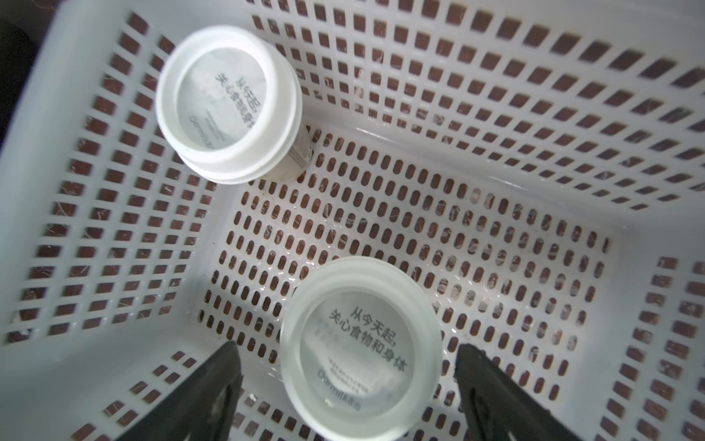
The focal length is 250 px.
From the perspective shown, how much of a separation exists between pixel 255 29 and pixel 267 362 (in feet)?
0.682

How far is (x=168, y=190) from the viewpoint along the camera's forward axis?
15.9 cm

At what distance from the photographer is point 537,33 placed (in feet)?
0.300

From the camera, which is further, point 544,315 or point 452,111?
point 544,315

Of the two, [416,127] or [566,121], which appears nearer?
[566,121]

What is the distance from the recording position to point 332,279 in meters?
0.107

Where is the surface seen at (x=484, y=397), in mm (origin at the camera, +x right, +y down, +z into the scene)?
(44, 53, 78)

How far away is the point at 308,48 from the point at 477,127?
105 millimetres

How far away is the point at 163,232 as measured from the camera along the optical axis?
0.166 metres

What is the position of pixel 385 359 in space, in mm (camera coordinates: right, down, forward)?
(16, 55, 102)

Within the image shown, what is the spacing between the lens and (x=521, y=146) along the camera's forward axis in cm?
14.1

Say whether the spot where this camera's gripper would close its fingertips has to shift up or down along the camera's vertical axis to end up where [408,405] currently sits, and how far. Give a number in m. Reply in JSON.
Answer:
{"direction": "down", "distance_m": 0.020}

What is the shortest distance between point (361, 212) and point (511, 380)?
127 mm

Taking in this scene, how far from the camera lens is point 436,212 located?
0.180 metres

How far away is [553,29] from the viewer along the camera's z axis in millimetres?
89

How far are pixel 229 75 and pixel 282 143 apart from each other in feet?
0.140

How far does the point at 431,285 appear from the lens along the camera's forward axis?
176 mm

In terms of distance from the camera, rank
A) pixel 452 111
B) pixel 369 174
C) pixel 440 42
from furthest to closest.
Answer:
pixel 369 174 → pixel 452 111 → pixel 440 42

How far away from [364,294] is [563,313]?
15.2 centimetres

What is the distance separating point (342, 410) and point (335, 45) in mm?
164

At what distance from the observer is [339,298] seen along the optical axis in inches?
4.23

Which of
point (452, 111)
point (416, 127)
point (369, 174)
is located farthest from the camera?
point (369, 174)

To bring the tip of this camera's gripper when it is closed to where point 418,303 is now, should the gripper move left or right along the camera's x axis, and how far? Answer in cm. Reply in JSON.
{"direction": "right", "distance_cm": 3.0}

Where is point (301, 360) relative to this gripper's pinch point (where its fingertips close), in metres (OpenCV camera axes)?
(-0.020, 0.009, 0.015)

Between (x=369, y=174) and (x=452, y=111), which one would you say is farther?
(x=369, y=174)

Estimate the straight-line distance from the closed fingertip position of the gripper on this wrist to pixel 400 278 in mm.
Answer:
36

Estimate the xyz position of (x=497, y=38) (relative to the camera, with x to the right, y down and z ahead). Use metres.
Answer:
(0.060, -0.066, 0.098)
